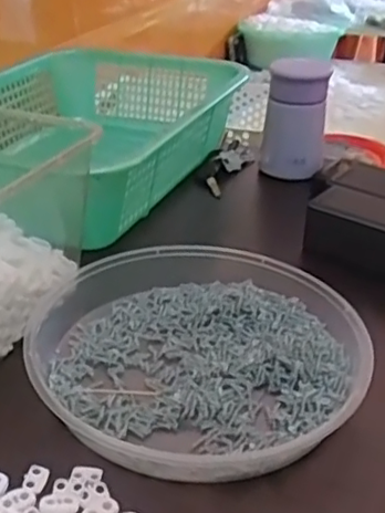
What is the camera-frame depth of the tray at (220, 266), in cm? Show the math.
Edge pixels: (23, 363), (374, 363)
True size parallel to the image plane ≈ 25.2 cm
Apparent size = 374 - 23 = 351 px
Focal length ≈ 660 px
Depth = focal length * true size / apparent size = 660 * 25.2 / 351 = 47.4 cm
